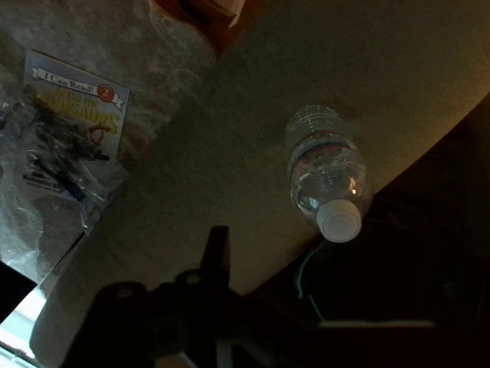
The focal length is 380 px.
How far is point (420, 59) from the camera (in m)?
0.392
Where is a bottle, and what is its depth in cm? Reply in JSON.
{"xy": [328, 175], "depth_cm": 28.6}
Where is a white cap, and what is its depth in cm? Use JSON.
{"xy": [337, 217], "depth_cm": 26.2}
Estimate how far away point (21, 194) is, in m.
0.668
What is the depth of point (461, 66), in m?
0.403
